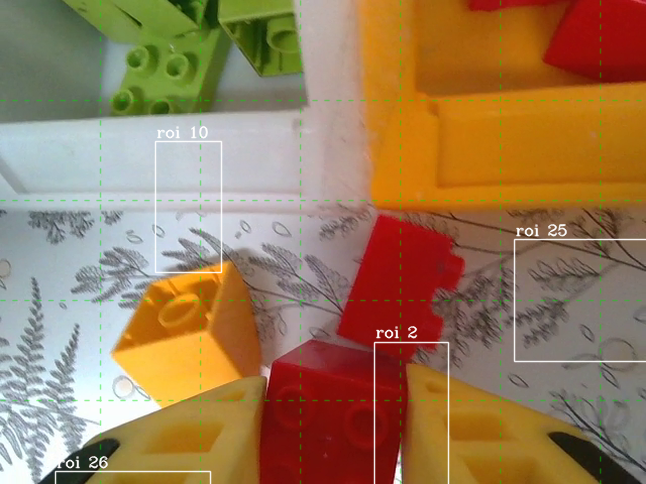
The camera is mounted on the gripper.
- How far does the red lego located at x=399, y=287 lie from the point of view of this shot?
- About 0.094 m.
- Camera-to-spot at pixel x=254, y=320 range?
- About 0.133 m.
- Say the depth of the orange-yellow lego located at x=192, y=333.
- About 0.104 m.
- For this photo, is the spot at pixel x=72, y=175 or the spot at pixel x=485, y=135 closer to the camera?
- The spot at pixel x=485, y=135.
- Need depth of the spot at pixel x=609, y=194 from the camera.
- About 0.080 m.
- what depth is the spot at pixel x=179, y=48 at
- About 0.136 m.
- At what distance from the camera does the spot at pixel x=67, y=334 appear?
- About 0.149 m.
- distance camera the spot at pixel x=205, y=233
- About 0.141 m.
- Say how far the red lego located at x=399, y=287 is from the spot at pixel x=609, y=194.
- About 0.048 m.
